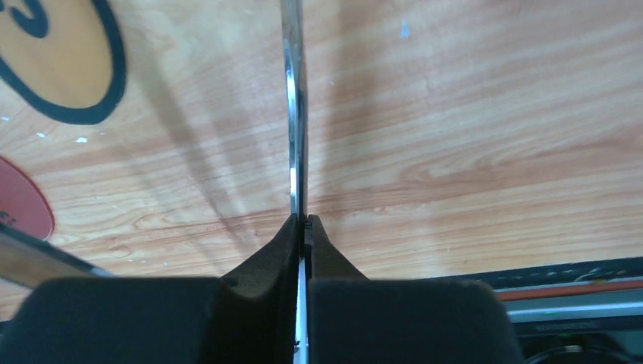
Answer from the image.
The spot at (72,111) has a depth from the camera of 0.181 m.
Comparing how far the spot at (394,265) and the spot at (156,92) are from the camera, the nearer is the spot at (156,92).
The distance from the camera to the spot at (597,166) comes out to 0.159 m.
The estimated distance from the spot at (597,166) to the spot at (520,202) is 0.037 m.
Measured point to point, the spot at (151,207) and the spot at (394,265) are 0.160 m apart.
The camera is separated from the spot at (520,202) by 0.173 m.
